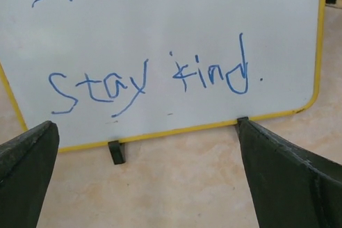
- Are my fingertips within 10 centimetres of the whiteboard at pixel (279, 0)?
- No
